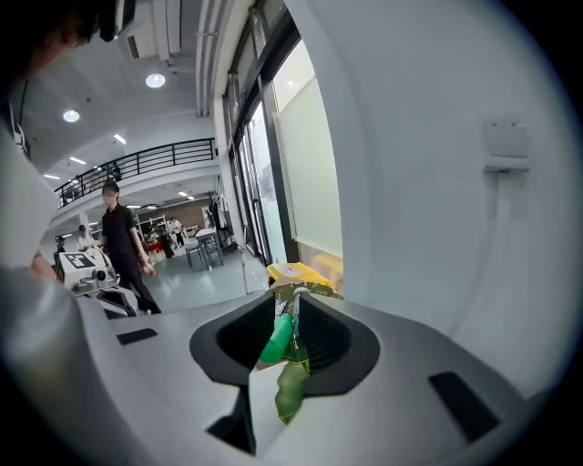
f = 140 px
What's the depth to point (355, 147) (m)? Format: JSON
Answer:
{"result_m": 0.29}
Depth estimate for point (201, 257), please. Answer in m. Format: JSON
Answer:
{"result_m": 3.07}
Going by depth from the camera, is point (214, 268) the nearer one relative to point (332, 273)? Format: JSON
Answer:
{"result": false}
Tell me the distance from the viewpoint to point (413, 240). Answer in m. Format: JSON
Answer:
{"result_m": 0.24}
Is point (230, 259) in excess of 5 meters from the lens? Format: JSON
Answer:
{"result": false}
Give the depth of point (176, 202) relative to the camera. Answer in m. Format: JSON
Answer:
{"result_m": 4.02}
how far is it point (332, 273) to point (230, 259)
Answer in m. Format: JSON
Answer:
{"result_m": 2.66}
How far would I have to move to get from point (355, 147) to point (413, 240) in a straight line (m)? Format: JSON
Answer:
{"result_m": 0.26}
